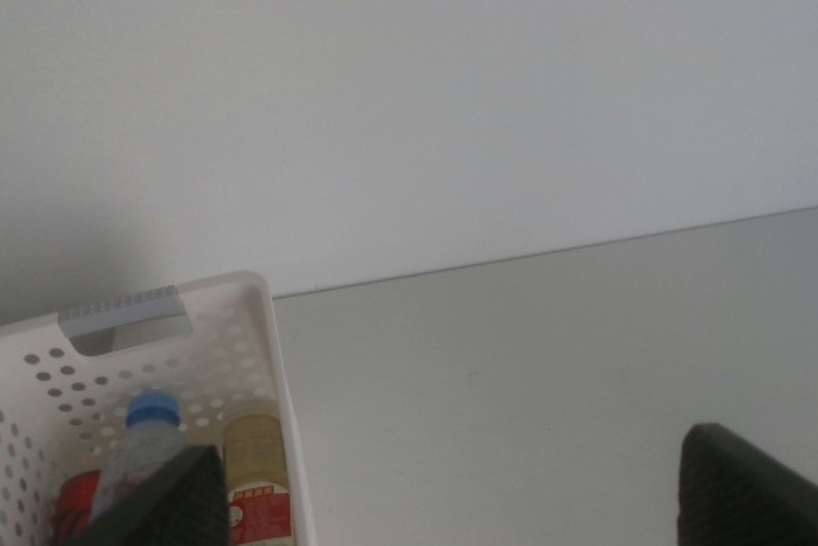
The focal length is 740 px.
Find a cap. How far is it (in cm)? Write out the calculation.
Position in the image: (152, 406)
Opposite edges: (127, 409), (178, 407)
Apparent size = √((178 − 127)² + (409 − 407)²) = 51 px
True size ≈ 3.2 cm
Distance from the camera = focal length × true size ÷ apparent size = 740 × 3.2 ÷ 51 = 46.4 cm
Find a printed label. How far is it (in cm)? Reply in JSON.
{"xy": [259, 502], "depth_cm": 44.8}
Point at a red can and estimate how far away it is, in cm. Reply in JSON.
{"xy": [71, 512], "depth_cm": 47.2}
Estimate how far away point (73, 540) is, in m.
0.087
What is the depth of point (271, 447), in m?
0.481
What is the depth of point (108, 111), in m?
0.476
